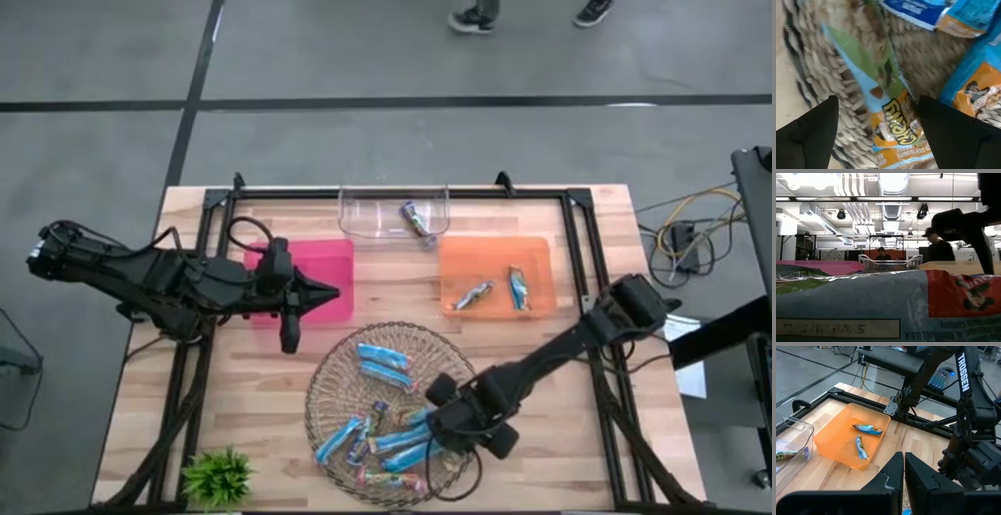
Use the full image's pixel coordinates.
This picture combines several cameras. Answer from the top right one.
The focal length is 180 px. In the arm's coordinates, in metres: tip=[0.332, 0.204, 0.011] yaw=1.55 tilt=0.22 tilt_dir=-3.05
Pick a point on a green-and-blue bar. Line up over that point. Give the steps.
Green-and-blue bar: pixel (890, 109)
Where the gripper would land: (883, 104)
Offset right in the image ≈ 0.004 m
Offset up in the image ≈ 0.000 m
Image right, in the arm's axes = (cos(yaw), sin(yaw)) = (cos(1.55), sin(1.55)) = (0.021, 1.000)
Image up, in the arm's axes = (-sin(yaw), cos(yaw)) = (-1.000, 0.021)
Move = offset right × image right + offset up × image up = 0.004 × (0.021, 1.000) + 0.000 × (-1.000, 0.021) = (0.000, 0.004) m
Target = tip + move = (0.332, 0.204) + (0.000, 0.004) = (0.332, 0.208) m
Distance to move = √(0.000² + 0.004²) = 0.004 m
Lined up before the move (within 0.02 m)? 0.004 < 0.02, so yes
